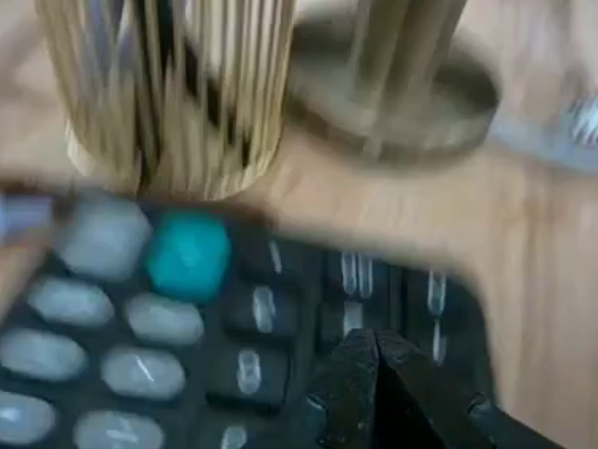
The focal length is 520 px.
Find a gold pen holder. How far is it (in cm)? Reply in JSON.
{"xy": [167, 42], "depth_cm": 13.1}
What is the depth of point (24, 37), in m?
0.215
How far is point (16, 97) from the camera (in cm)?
19.2
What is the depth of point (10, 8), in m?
0.225
